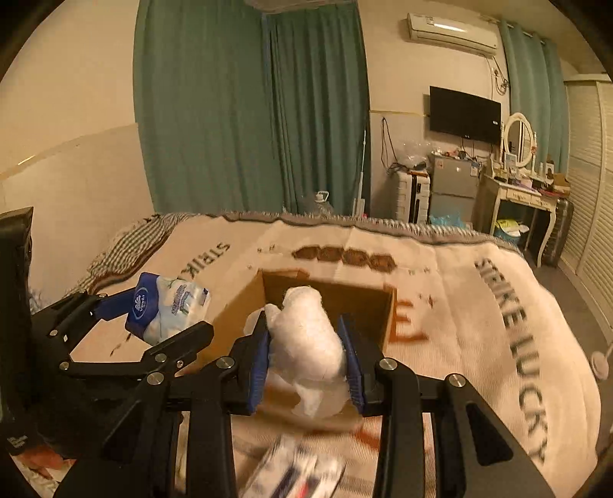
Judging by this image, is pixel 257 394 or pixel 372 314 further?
pixel 372 314

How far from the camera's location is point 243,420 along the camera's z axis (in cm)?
26.3

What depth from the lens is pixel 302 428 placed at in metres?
0.25

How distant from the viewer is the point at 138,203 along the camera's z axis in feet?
2.74

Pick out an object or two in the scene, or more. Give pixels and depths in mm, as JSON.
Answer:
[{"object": "blanket", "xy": [479, 325], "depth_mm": 304}]

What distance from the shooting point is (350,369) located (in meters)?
0.09

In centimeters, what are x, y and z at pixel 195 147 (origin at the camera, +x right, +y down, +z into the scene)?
(-65.4, -65.5, 118.9)

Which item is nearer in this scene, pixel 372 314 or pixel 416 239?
pixel 372 314

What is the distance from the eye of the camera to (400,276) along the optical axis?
50.2cm

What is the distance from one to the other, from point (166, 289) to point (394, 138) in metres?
2.19

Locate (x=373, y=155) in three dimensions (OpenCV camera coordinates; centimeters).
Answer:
(62.3, -93.5, 197.5)

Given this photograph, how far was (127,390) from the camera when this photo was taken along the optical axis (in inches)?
2.82

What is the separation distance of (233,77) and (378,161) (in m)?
1.45

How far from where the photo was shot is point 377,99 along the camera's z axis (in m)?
1.71

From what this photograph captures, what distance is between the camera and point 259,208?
2.00 m

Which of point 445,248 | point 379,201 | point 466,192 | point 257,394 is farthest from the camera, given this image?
point 379,201

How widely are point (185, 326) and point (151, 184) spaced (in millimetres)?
1131

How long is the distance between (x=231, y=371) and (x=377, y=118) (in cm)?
225.1
